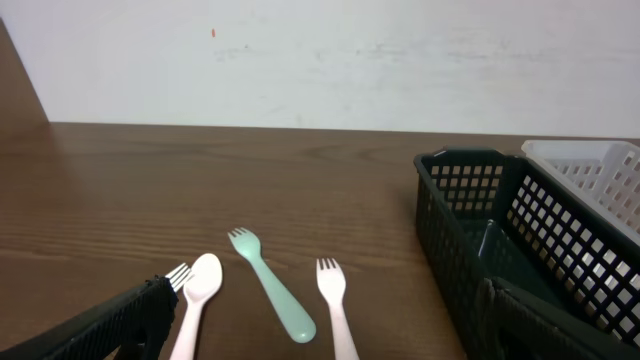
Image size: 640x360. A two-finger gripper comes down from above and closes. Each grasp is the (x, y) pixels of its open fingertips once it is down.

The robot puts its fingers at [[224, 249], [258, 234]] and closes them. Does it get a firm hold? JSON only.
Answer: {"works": true}

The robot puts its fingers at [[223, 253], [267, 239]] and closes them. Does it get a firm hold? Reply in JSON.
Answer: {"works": true}

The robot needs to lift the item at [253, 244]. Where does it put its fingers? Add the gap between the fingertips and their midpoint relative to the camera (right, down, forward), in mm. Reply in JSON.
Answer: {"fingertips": [[226, 258], [269, 242]], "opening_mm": 47, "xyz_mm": [-77, 73, 337]}

